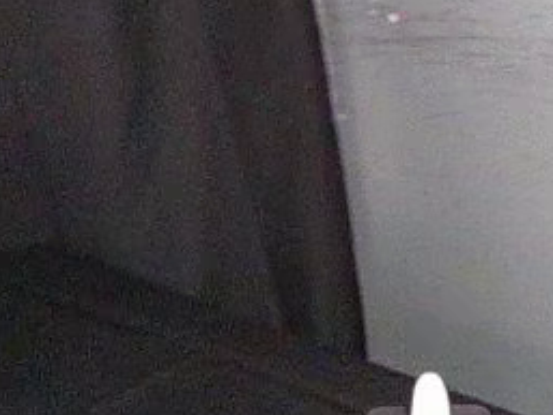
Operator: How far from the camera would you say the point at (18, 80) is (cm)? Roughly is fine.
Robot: ~84 cm
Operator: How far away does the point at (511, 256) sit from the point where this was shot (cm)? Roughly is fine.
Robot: ~85 cm
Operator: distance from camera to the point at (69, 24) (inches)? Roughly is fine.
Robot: ~33 in
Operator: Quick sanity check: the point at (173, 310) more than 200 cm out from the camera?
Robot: no
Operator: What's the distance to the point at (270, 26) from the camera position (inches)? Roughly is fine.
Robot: ~35 in
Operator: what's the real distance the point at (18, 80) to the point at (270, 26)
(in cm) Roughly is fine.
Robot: ~25 cm
